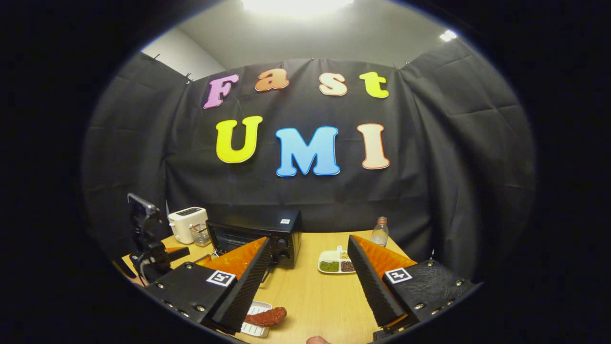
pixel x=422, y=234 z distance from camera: 67 cm.
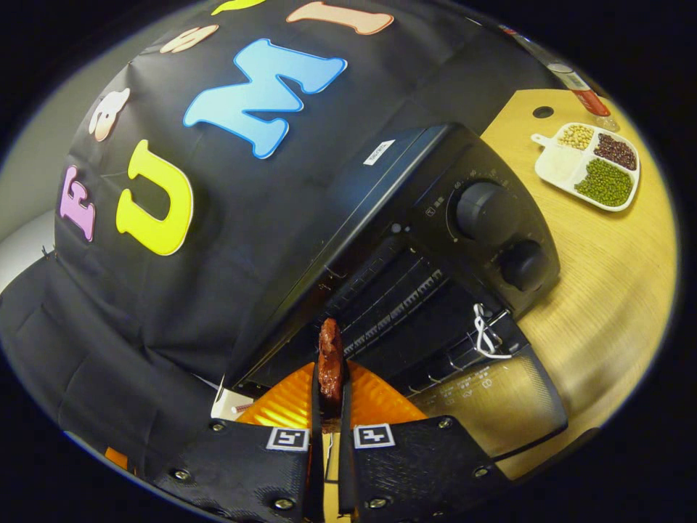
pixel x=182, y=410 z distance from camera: 65 cm.
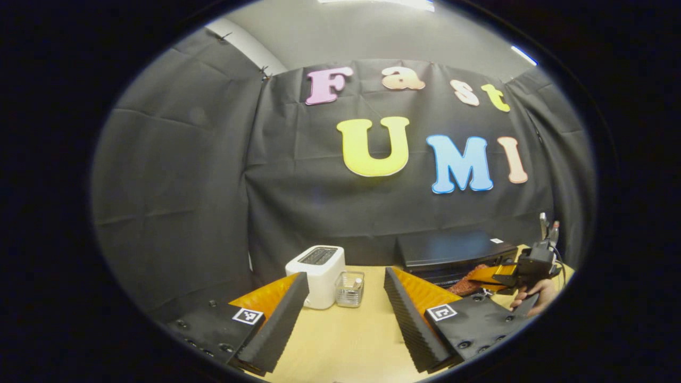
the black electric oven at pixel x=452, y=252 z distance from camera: 36 cm.
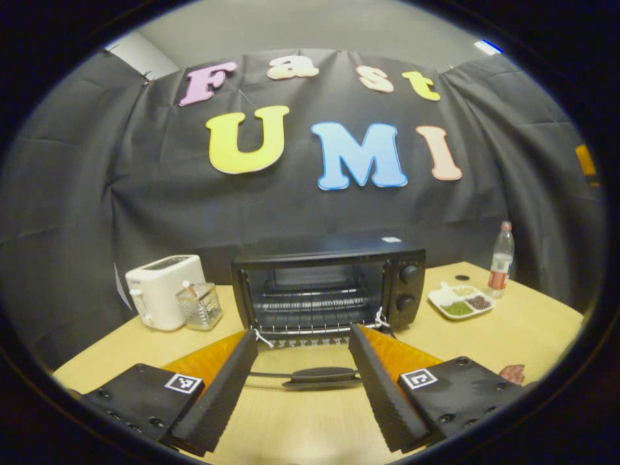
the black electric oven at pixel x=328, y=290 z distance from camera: 54 cm.
